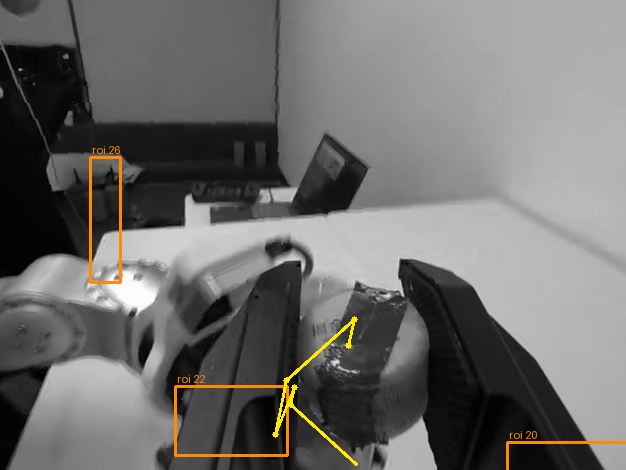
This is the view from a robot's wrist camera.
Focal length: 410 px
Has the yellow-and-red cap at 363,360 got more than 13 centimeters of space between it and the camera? Nope
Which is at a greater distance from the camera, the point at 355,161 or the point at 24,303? The point at 355,161
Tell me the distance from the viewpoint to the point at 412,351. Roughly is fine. 7 centimeters
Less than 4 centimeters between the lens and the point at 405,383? Nope
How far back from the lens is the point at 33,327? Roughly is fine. 23 centimeters
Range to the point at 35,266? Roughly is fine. 26 centimeters
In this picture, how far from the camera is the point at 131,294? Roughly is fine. 25 centimeters
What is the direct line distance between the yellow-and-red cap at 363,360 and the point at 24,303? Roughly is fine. 24 centimeters
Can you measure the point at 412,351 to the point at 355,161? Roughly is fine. 87 centimeters
